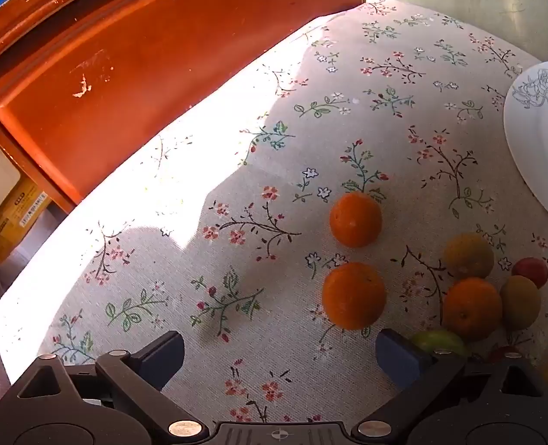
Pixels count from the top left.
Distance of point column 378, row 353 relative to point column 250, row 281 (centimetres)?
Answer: 8.1 cm
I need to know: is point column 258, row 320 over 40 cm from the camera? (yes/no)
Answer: no
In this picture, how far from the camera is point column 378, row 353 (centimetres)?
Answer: 13.4 cm
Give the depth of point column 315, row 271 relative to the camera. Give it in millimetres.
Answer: 177 mm
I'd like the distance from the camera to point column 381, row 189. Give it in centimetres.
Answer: 20.0 cm
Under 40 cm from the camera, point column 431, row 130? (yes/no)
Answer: yes
